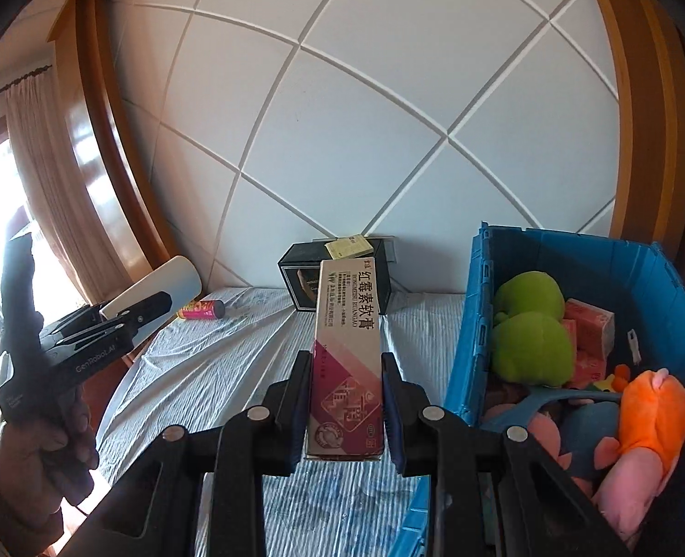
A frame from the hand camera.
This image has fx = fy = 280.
The estimated depth of pixel (x=329, y=426) from the camera is 9.4 centimeters.
Measured from the camera, pixel (x=137, y=331) is 17.3 centimeters away.
Pixel (x=487, y=465) is at a depth of 5.9 centimeters.
Relative to the camera, pixel (x=373, y=118) sits at a depth of 59.0 centimeters.
